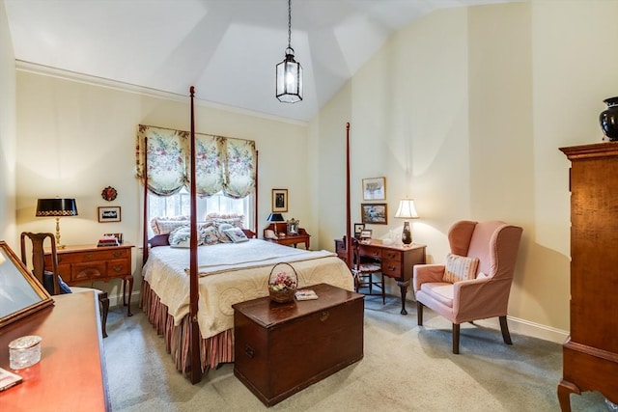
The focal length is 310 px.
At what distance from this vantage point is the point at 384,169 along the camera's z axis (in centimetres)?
454

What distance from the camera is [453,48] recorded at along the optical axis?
3674 mm

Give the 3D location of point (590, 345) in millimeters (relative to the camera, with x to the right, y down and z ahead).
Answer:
(1563, 778, 1709)

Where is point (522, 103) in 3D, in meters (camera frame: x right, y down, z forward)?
(2.16, -1.04, 3.11)

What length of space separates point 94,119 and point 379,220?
4.04 m

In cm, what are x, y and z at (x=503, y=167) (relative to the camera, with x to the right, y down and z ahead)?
(206, -41, 326)

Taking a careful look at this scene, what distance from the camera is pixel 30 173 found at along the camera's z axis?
11.4 ft

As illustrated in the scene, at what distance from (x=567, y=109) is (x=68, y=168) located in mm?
5342

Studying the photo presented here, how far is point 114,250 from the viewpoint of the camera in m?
3.56

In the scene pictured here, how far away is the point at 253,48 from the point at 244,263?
296cm

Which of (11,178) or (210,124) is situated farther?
(210,124)

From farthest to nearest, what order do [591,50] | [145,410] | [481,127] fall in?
1. [481,127]
2. [591,50]
3. [145,410]

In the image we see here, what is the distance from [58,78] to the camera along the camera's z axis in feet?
11.9

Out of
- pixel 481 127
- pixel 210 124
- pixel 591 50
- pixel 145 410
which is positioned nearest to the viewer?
pixel 145 410

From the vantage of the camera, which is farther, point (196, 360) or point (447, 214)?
point (447, 214)

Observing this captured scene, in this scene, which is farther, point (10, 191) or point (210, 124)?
point (210, 124)

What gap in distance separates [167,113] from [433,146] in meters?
3.70

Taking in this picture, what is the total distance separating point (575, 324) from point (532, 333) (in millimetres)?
1578

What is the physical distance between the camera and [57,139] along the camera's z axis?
11.9 ft

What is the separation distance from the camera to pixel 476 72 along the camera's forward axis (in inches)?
136

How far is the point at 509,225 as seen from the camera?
9.46ft

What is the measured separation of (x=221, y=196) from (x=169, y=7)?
2644 mm

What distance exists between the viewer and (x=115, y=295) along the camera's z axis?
399 cm
